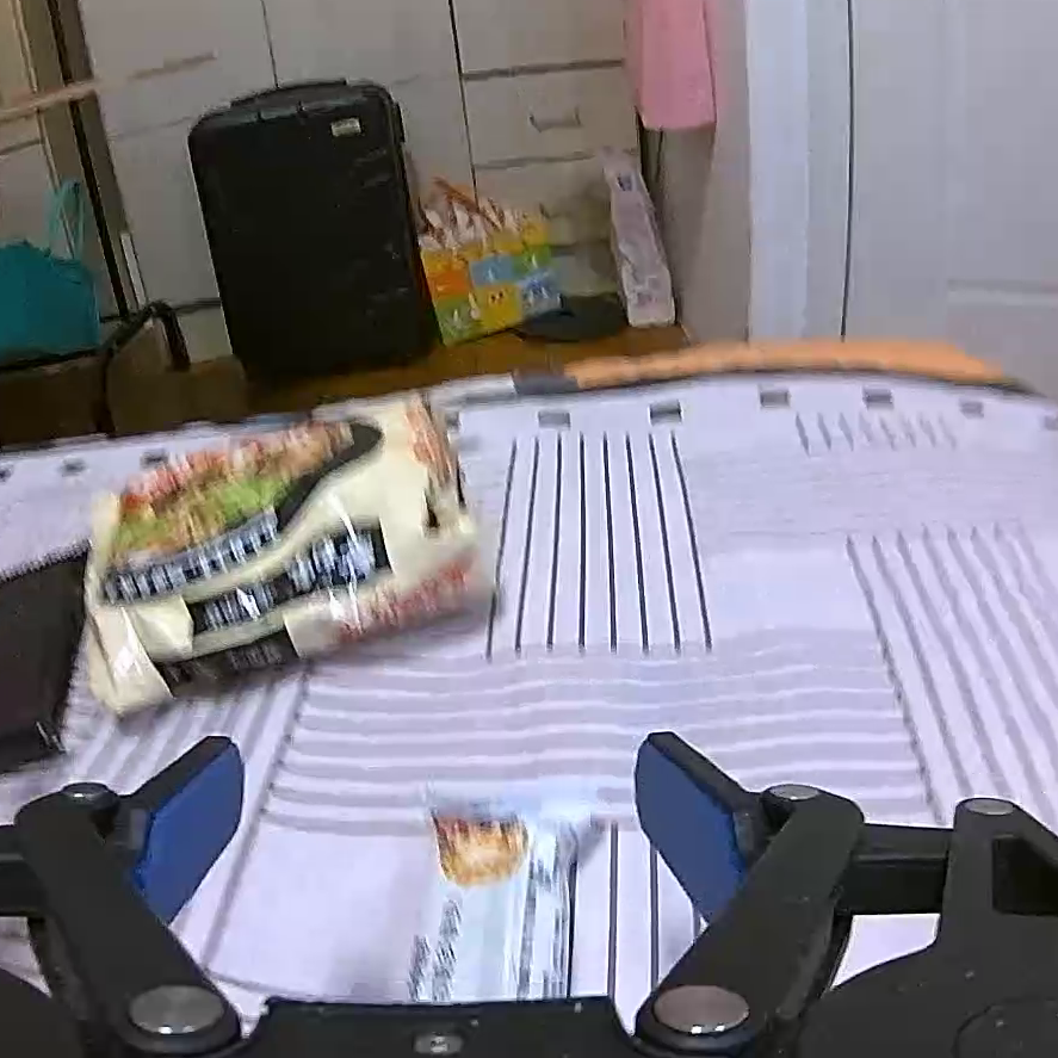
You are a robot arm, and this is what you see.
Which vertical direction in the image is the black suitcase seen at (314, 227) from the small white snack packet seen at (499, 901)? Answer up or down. up
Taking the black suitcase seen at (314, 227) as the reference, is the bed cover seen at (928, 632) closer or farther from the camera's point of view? closer
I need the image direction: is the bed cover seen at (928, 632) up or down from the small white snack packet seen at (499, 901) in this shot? up
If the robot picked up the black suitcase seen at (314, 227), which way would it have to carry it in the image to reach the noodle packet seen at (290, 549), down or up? down
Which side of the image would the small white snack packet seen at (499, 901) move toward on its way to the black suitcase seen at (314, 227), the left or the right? left
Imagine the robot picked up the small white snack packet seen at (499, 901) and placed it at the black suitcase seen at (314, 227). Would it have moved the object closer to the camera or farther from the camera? farther
